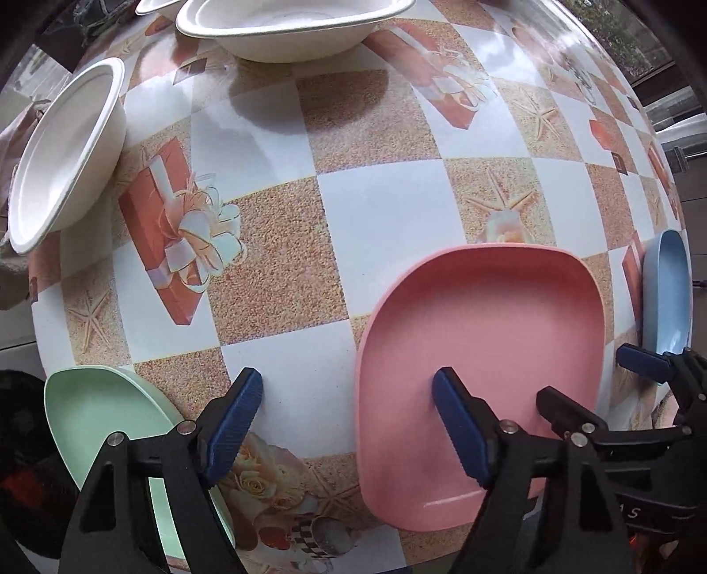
What is the distance between the camera and the table near (353, 230), in inches? Answer: Roughly 4.7 inches from the viewpoint.
What's the straight distance from the table near (353, 230) over to the spot at pixel (496, 133), in inches? Answer: Roughly 4.4 inches in a straight line.
Can you tell how far the spot at pixel (267, 473) is from the camera, in inches? Answer: Roughly 4.9 inches from the viewpoint.
Checking: how far is the spot at pixel (532, 375) from my camera right now, in inches? Answer: Looks like 4.5 inches.
What is the depth value of the spot at pixel (552, 294), in inches? Answer: That's 4.4 inches.
The spot at pixel (259, 144) — depth, in inches? Answer: 4.6 inches or so.
In this picture, how far from the camera is the spot at pixel (496, 133), in inches? Answer: Roughly 4.8 inches.
Checking: how far is the spot at pixel (484, 302) from my camera right now, in inches? Answer: Its depth is about 4.4 inches.
